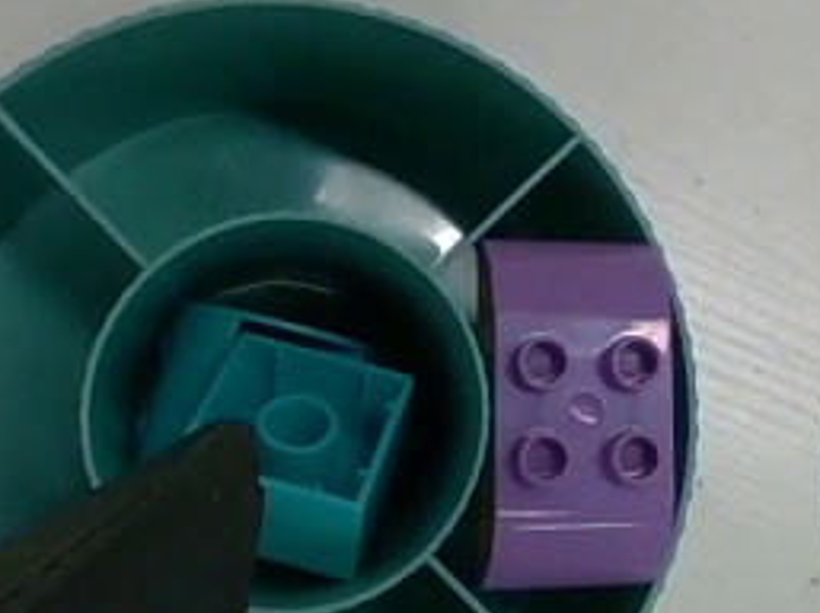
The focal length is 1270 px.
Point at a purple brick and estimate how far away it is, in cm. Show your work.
Position in the image: (575, 317)
Edges: (579, 244), (579, 585)
Size in the image = 585 - 244 = 341 px
Actual size ≈ 6.0 cm
Depth = focal length · actual size / size in the image = 1270 · 6.0 / 341 = 22.3 cm
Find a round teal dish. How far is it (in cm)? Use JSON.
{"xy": [279, 145], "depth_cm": 29.1}
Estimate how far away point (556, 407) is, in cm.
21.4
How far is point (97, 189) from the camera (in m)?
0.277
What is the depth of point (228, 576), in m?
0.135
